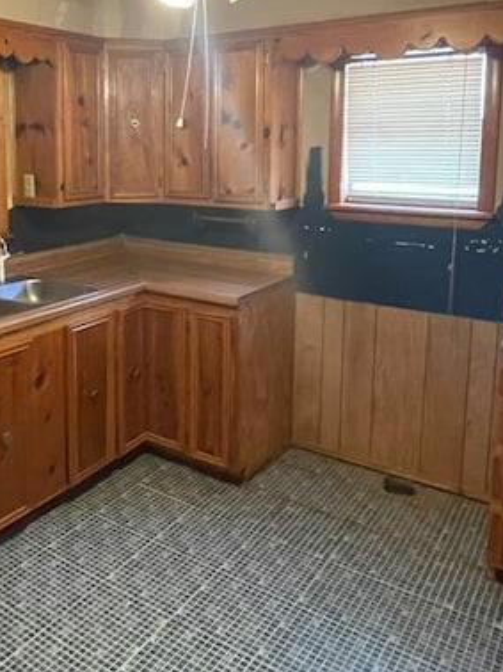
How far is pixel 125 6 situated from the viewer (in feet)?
11.1

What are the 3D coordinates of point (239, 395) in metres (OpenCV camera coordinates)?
(-0.08, 0.26, 3.22)

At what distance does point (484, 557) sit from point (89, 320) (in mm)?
1867

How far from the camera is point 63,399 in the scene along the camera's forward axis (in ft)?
9.49

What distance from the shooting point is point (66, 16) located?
10.3ft

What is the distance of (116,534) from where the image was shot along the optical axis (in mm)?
2899

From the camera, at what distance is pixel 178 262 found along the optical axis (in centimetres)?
382

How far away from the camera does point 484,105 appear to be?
119 inches

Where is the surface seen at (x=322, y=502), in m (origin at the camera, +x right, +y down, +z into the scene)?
(0.29, 0.73, 3.33)

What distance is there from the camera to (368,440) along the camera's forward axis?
11.9ft

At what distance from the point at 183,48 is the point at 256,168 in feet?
2.59

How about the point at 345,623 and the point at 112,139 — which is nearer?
the point at 345,623

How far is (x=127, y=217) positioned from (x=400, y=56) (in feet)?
5.87

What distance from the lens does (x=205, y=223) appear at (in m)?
3.71

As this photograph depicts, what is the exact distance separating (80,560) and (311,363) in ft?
5.15

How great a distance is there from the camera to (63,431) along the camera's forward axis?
293 centimetres

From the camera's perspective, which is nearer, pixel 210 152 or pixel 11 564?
pixel 11 564

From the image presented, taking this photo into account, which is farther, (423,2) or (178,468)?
(178,468)

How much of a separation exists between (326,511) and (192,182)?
1.71 m

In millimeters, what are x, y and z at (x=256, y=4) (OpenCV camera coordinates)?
(32, -1707, 3219)

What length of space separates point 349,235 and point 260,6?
4.11ft
